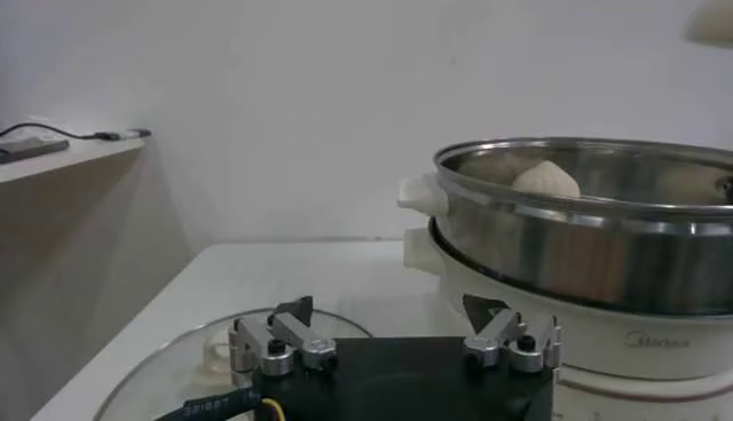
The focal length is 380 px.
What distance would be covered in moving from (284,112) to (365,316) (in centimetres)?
38.8

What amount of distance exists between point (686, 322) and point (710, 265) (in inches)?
1.48

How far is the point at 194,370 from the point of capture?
408 mm

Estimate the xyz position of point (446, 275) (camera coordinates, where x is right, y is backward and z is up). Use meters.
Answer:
(0.070, -0.347, -0.056)

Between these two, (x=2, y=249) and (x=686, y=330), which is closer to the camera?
(x=686, y=330)

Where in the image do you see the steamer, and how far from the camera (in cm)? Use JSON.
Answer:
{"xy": [594, 216], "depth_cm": 23.3}

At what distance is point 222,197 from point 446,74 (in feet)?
1.538

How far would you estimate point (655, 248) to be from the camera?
0.741ft

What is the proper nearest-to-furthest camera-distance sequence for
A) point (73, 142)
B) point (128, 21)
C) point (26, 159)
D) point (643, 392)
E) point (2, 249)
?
point (643, 392) < point (26, 159) < point (73, 142) < point (128, 21) < point (2, 249)

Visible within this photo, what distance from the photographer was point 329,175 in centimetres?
70.7

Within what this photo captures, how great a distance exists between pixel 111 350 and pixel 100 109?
1.497 ft

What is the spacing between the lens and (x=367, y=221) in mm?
735

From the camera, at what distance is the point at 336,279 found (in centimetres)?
59.5

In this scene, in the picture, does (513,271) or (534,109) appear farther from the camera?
(534,109)

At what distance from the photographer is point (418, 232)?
1.351 ft

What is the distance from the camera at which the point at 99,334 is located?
32.60 inches

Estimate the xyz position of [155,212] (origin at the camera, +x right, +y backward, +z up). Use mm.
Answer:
(-421, -733, 4)

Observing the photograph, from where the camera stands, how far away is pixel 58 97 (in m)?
0.667
